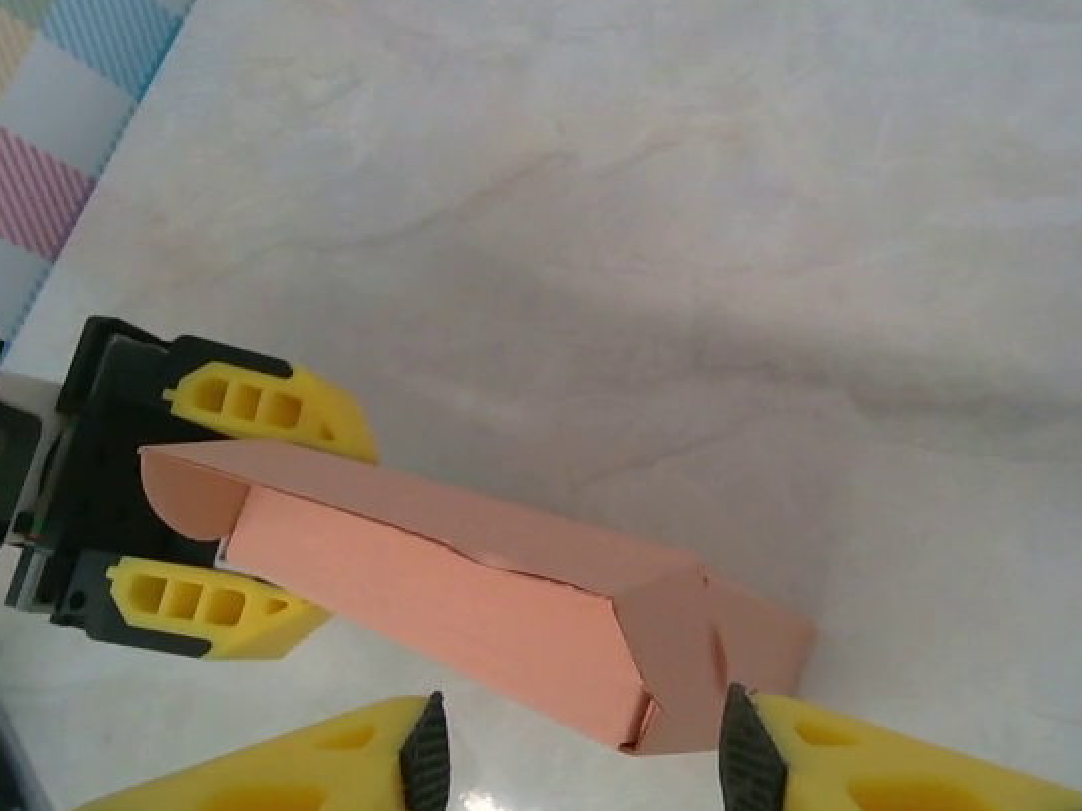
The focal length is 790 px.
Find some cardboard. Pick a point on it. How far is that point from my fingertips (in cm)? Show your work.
Where the fingertips would meet: at (585, 737), depth ≈ 9.3 cm
Cardboard: at (665, 633), depth ≈ 15.4 cm
Forward = object depth - fingertip depth = 15.4 - 9.3 = 6.1 cm
Right of the fingertips ≈ 1.7 cm
Down from the fingertips ≈ 0.3 cm
Distance = sqrt(forward^2 + right^2 + down^2) = sqrt(6.1^2 + 1.7^2 + 0.3^2) = 6.3 cm
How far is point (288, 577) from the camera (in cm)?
22.3
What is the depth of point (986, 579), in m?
0.23
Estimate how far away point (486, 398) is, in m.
0.36
